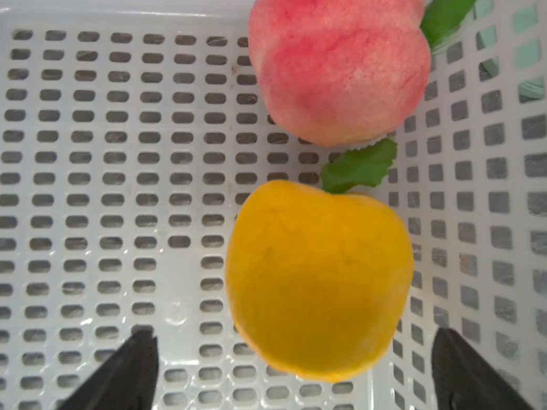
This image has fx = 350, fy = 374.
> Could you work out how far sideways the hand must move to line up with the yellow fruit at (318, 283)?
Right by 0.8cm
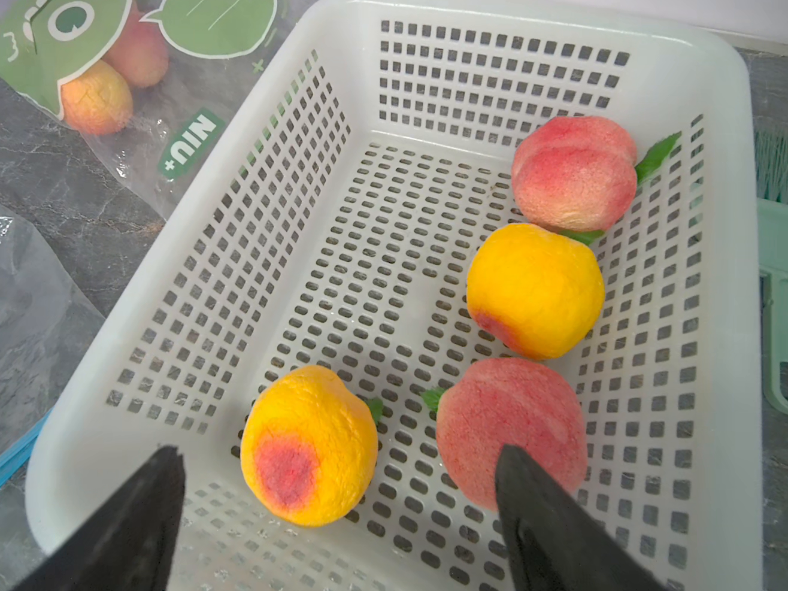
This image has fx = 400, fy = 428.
> Could you work out how far sideways the hand must move to line up with the yellow peach at (308, 445)?
Left by 1.4cm
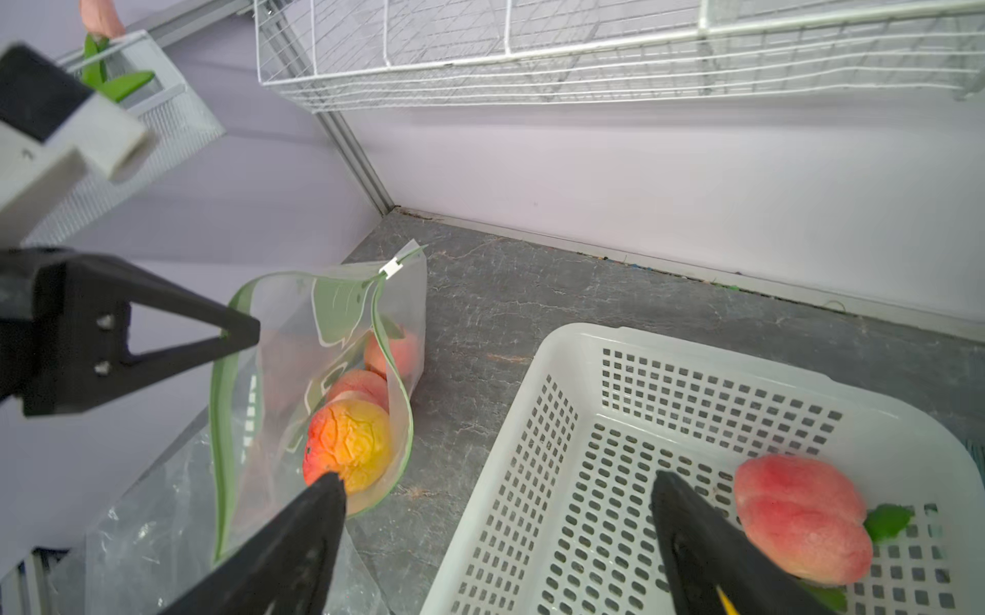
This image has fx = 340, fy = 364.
> Could you work out how far sideways the hand must move to line up with the yellow-red peach at (348, 442)?
Left by 10.8cm
